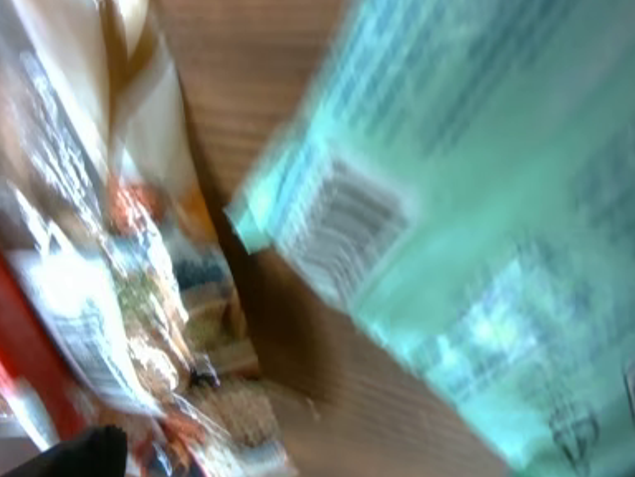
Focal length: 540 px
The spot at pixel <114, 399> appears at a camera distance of 12.9 cm.
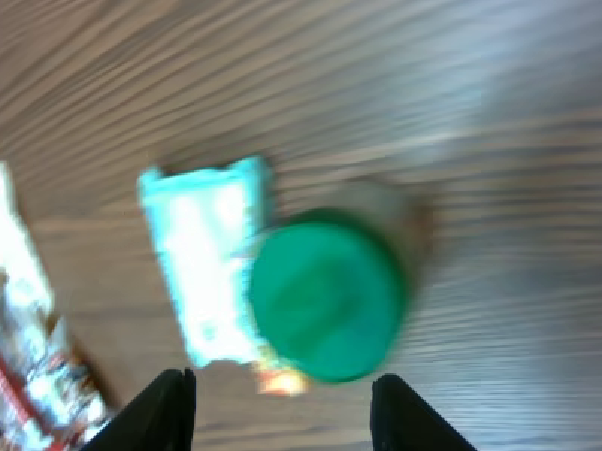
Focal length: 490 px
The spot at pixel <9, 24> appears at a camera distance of 31.2 cm.
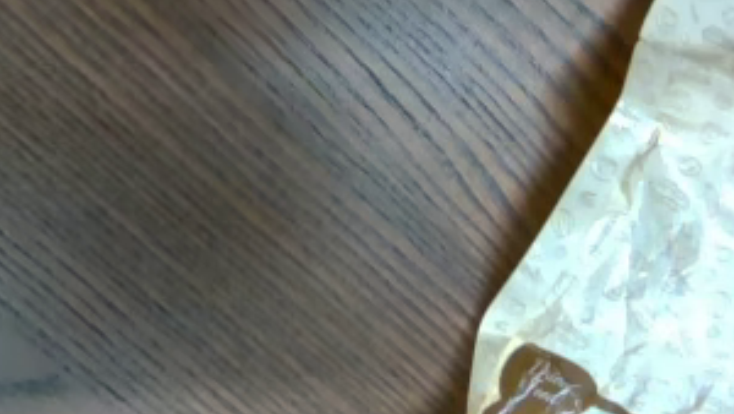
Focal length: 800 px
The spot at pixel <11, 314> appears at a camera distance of 18.3 cm.
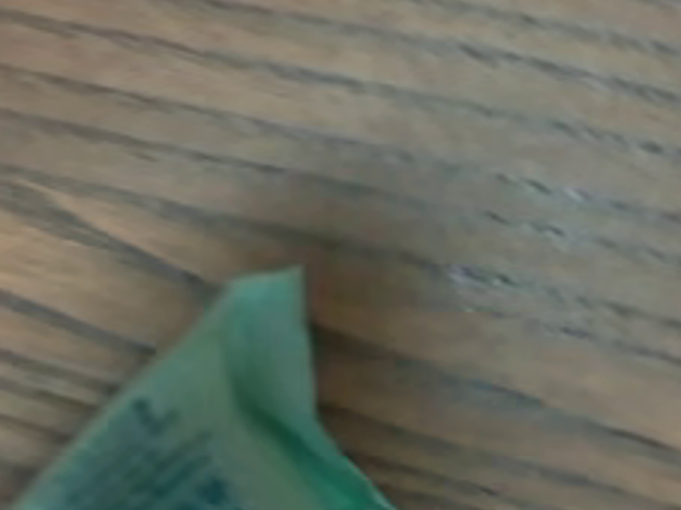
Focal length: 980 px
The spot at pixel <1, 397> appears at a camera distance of 13.5 cm.
